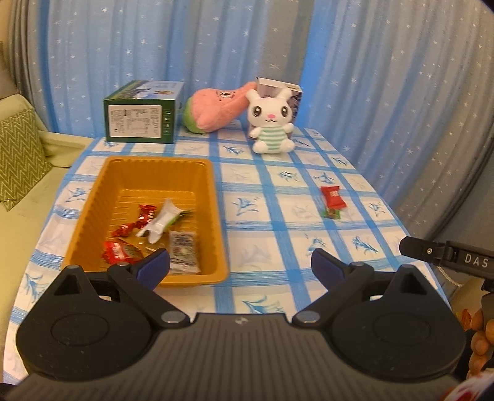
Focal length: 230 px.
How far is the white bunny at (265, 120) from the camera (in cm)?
64.6
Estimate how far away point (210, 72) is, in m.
0.83
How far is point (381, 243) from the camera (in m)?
0.44
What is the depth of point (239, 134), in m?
0.73
